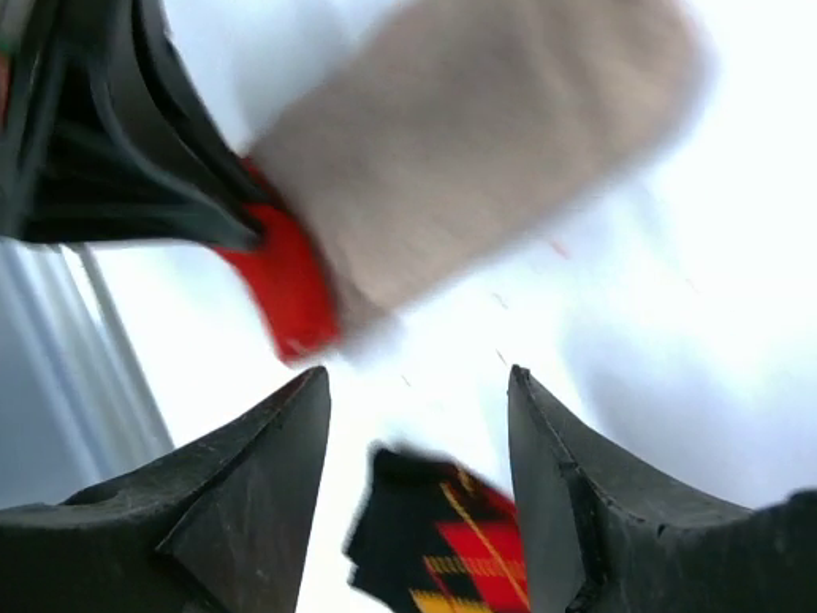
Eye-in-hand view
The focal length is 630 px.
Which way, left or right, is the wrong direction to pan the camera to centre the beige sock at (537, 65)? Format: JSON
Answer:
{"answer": "left"}
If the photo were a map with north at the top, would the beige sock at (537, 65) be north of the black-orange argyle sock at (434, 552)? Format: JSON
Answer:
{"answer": "yes"}
